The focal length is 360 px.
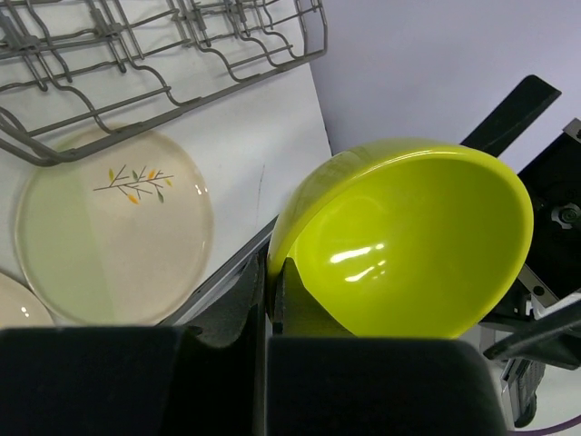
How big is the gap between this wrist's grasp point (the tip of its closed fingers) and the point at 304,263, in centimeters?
2.5

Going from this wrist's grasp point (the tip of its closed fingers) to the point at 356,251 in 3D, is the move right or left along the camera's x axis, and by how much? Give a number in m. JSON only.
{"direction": "right", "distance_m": 0.041}

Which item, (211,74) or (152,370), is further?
(211,74)

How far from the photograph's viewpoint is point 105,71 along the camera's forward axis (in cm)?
34.8

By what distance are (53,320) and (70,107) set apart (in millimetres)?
192

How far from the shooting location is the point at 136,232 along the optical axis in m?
0.373

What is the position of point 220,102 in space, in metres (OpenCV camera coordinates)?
(-0.093, -0.159, 0.478)

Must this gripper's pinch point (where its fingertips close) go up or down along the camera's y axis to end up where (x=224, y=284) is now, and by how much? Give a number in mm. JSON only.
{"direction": "down", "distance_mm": 70}

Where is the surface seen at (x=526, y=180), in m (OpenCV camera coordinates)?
(0.152, -0.026, 0.226)

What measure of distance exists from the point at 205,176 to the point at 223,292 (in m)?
0.158

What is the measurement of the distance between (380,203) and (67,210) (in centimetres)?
28.4

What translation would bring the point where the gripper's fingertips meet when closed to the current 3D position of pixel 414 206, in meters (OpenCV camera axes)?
(0.066, -0.024, 0.021)

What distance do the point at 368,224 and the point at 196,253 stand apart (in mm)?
306

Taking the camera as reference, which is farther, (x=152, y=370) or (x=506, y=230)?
(x=506, y=230)

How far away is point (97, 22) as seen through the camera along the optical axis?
1.105 feet

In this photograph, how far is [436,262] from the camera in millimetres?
178

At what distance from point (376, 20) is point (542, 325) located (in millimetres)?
603

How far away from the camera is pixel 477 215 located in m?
0.154

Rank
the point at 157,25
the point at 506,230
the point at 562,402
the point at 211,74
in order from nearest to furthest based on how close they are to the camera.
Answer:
1. the point at 506,230
2. the point at 157,25
3. the point at 211,74
4. the point at 562,402

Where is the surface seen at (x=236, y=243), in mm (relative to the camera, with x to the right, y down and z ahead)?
(-75, 33, 507)

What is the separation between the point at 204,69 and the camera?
0.451 metres

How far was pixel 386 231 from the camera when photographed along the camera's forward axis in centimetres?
18.1

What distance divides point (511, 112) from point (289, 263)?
0.173 m

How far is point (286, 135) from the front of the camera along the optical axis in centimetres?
60.2

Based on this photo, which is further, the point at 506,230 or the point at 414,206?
the point at 414,206

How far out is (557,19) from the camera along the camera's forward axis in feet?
1.627

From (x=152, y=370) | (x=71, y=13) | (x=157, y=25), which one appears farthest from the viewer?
(x=157, y=25)
